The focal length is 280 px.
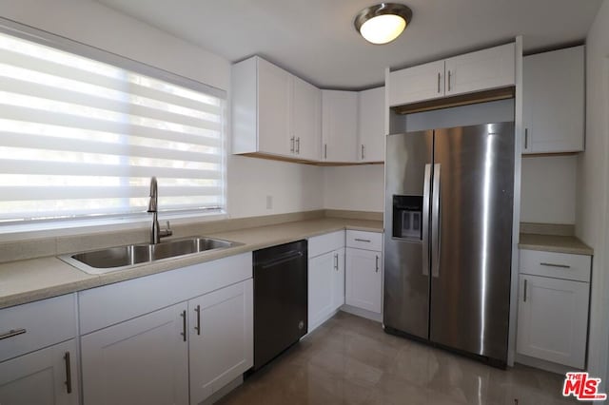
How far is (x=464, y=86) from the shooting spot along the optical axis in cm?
211

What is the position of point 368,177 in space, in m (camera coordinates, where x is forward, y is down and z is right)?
(3.21, -0.29, 0.74)

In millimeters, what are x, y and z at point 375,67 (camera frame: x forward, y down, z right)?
(2465, -1205, 630)

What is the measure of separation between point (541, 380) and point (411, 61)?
2.53 m

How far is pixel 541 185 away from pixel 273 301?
2.39m

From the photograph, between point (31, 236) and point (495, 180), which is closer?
point (31, 236)

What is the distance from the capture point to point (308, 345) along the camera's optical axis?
7.42 ft

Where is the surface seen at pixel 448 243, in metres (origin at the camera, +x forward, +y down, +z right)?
(2.08, 0.31, 1.08)

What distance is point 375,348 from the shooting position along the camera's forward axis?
7.31ft

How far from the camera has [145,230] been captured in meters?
1.81

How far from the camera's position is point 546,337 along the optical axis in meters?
1.91

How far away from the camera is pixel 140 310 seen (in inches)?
49.8

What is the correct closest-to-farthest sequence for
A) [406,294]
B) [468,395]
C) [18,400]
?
1. [18,400]
2. [468,395]
3. [406,294]

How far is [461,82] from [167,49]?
216cm

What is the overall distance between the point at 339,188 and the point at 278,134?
1.31 m

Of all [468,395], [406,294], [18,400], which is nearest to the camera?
[18,400]

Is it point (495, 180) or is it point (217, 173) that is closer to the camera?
point (495, 180)

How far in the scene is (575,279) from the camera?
182cm

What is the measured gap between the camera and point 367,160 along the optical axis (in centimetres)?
291

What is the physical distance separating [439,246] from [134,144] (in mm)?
2264

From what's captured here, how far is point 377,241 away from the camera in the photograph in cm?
255

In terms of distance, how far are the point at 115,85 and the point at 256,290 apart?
1.55 metres

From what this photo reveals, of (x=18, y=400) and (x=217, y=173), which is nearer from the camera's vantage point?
(x=18, y=400)
